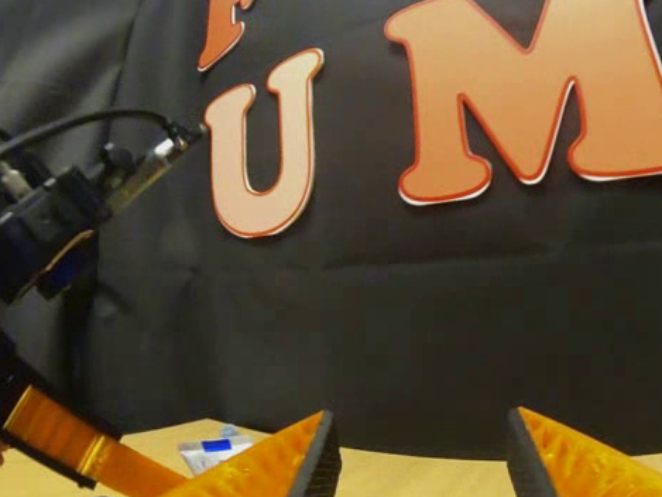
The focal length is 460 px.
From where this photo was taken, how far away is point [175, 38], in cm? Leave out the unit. 96.5
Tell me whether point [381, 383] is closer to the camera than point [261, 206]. yes
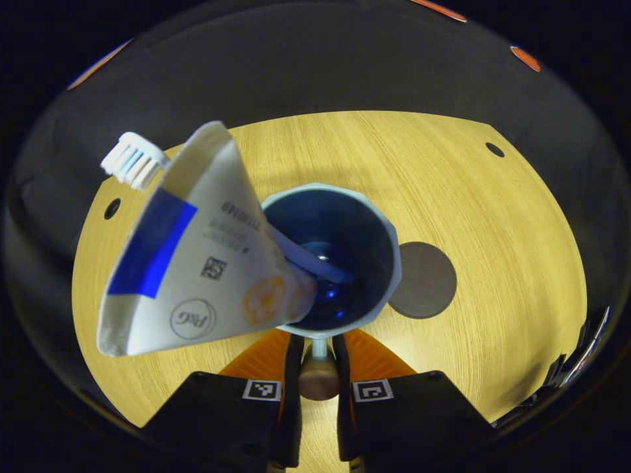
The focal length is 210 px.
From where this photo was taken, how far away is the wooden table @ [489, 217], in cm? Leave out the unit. 29.5
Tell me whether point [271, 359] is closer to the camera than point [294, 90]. yes
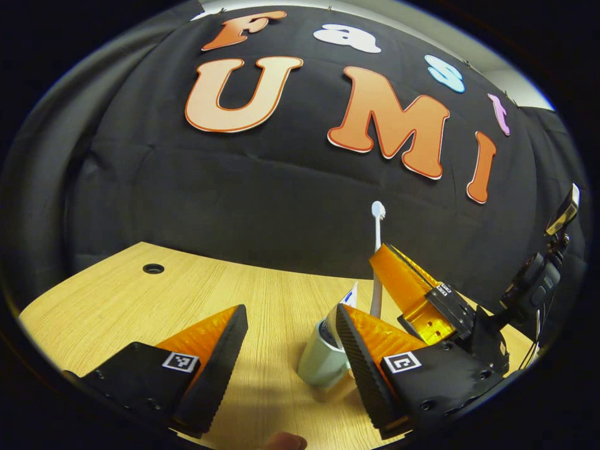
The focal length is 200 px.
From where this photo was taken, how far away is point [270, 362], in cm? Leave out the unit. 23.9
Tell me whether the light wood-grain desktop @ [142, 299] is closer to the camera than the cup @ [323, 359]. no
